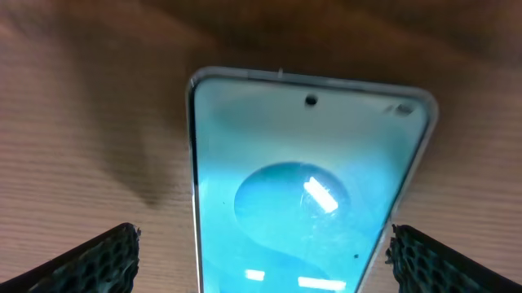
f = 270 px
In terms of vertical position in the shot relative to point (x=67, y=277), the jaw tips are further up.
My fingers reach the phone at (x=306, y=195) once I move 1.6 cm to the right, 1.5 cm up and 0.7 cm forward.
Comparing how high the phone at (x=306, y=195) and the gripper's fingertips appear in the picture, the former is higher.
